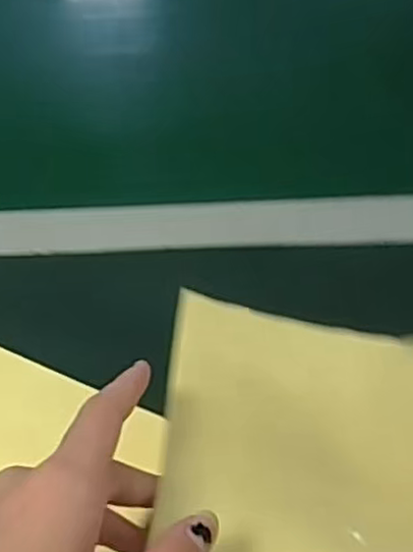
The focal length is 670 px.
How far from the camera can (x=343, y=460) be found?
12.81 inches

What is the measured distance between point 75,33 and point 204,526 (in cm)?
73.0

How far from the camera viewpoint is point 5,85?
2.682ft

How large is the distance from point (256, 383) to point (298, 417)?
26 millimetres

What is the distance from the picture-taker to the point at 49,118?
865 mm

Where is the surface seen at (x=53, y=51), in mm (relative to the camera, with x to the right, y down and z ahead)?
(-195, -285, 830)

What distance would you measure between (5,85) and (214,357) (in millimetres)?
605

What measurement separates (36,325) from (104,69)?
55.6 cm

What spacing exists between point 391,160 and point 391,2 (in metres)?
0.231

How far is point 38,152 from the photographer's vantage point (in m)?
0.876

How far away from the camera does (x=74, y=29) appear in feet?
2.697

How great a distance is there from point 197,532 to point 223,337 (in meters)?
0.136

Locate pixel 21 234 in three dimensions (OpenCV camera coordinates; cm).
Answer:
(-12.7, -2.8, 45.4)

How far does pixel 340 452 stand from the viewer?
0.327m

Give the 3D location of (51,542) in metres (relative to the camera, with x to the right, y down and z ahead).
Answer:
(-0.044, 0.075, 0.190)

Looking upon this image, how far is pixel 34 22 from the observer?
0.800 m

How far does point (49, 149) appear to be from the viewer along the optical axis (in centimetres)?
88.3

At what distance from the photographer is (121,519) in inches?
10.78
